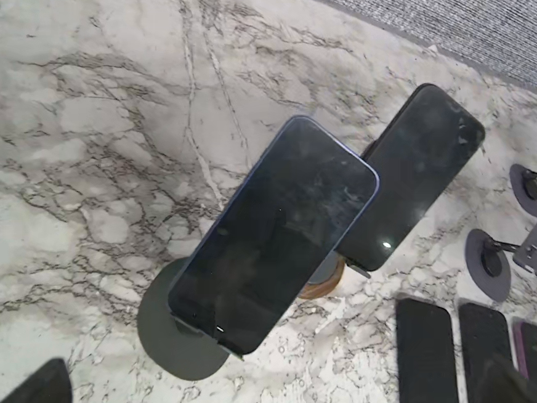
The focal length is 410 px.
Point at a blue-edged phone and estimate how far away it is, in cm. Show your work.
Pixel: (307, 188)
Edges: (199, 330), (341, 143)
Size in pixels = sqrt((341 - 199)**2 + (330 - 143)**2) = 235 px
Actual size ~ 14.1 cm
Distance = focal length * actual size / size in pixels = 410 * 14.1 / 235 = 24.6 cm
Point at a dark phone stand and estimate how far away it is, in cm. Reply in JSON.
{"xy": [176, 345], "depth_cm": 30.9}
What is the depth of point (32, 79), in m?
0.336
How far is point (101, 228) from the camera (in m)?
0.316
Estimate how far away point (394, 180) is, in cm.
32.2
